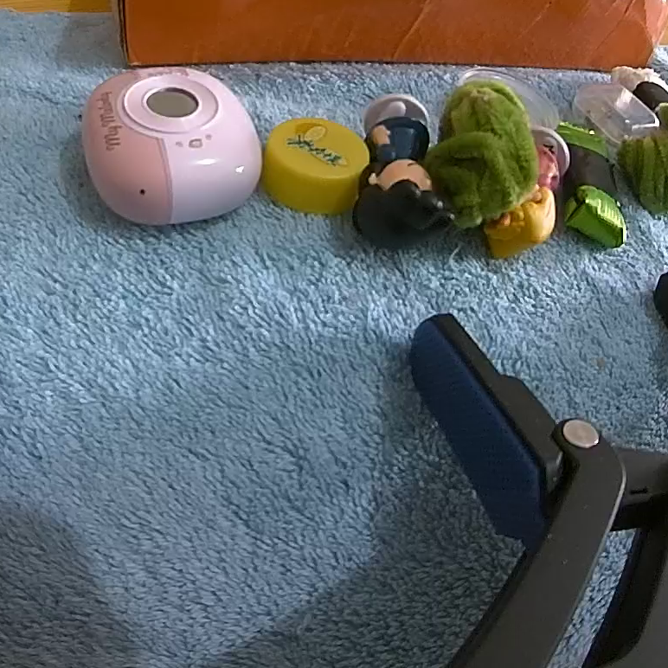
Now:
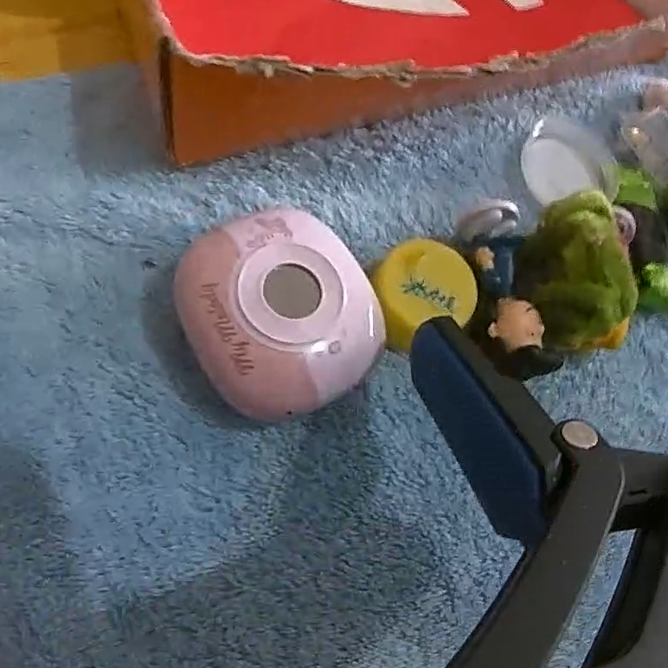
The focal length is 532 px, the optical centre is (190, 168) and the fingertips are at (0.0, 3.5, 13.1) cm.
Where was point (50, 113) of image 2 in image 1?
[46, 31]
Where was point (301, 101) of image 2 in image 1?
out of view
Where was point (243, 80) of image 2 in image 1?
out of view
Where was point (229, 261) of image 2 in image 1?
[127, 82]
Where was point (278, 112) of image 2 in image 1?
[210, 18]
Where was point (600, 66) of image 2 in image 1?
[565, 55]
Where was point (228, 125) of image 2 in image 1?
[170, 27]
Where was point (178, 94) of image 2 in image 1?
out of view
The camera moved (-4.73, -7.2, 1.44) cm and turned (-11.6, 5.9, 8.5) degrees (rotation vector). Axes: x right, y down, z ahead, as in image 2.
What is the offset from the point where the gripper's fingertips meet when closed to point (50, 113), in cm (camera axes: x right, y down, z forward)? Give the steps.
In image 1: (46, 31)
Lens distortion: small
Corrected for the turn = (46, 31) rotated by (11.6, -5.9, -8.5) degrees = (-58, -69)
Parallax in y = -69 - 113 = -182 px
Pixels from centre = -69 - 168 = -237 px
Depth = (focal length * move down - pixels from centre * move ahead) / parallax = (532 * (-7.2) - (-237) * 1.44) / (-182) = (-3830.4 - (-341.28)) / (-182) = -3489.12 / (-182) = 19.2 cm
Right of the camera = (x - centre x) * depth / focal length = (50 - 190) * 19.2 / 532 = -5.1 cm
Down from the camera = (y - centre y) * depth / focal length = (113 - 168) * 19.2 / 532 = -2.0 cm
From the fingertips = (right, down, depth) - fingertips = (-5.1, -2.0, 19.2) - (0.0, 3.5, 13.1) = (-5.1, -5.5, 6.1) cm
Is that point where the fingertips would close? no
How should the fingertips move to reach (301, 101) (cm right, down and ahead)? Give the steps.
In image 1: out of view, so can't triangulate
Depth by eye ~ 15.1 cm
Right of the camera = (x - centre x) * depth / focal length = (301 - 190) * 15.1 / 532 = 3.2 cm
Down from the camera = (y - centre y) * depth / focal length = (101 - 168) * 15.1 / 532 = -1.9 cm
From the fingertips = (right, down, depth) - fingertips = (3.2, -1.9, 15.1) - (0.0, 3.5, 13.1) = (3.2, -5.4, 2.0) cm
Is that point where the fingertips would close? no
